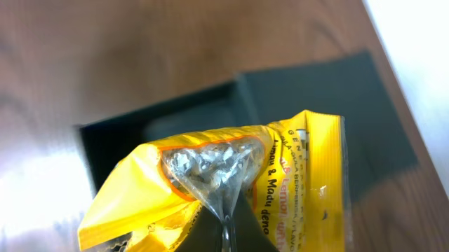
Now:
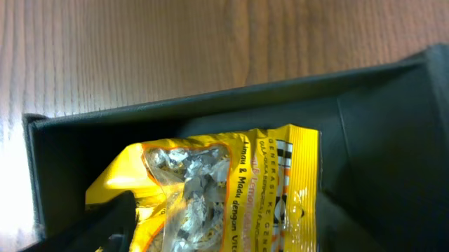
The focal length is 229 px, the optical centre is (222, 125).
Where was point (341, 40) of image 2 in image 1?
[227, 65]
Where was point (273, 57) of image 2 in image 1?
[191, 79]
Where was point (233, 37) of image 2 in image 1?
[168, 71]
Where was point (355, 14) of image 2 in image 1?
[233, 49]
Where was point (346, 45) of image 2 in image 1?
[231, 67]
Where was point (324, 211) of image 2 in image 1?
on the gripper
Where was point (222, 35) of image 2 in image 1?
[161, 71]
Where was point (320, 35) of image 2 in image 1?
[215, 63]
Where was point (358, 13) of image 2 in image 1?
[235, 49]
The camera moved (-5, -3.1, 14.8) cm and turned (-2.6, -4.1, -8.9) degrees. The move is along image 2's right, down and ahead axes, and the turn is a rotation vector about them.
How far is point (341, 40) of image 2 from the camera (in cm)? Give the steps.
Match in image 1: (227, 65)
Lens distortion: small
Corrected for the turn = (227, 65) rotated by (2.6, 4.1, 8.9) degrees = (254, 56)
Disparity in x = 254 − 341 = -87 px
Pixels from centre = 254 − 222 = 32 px
Depth = (focal length × move right − pixels from centre × move ahead) ÷ disparity = (229 × (-5) − 32 × 14.8) ÷ (-87) = (-1145 − 473.6) ÷ (-87) = -1618.6 ÷ (-87) = 18.6 cm
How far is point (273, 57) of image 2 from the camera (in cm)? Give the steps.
Match in image 1: (191, 79)
Lens distortion: small
Corrected for the turn = (191, 79) rotated by (2.6, 4.1, 8.9) degrees = (216, 65)
Disparity in x = 216 − 273 = -57 px
Pixels from centre = 216 − 222 = -6 px
Depth = (focal length × move right − pixels from centre × move ahead) ÷ disparity = (229 × (-5) − (-6) × 14.8) ÷ (-57) = (-1145 − (-88.8)) ÷ (-57) = -1056.2 ÷ (-57) = 18.5 cm
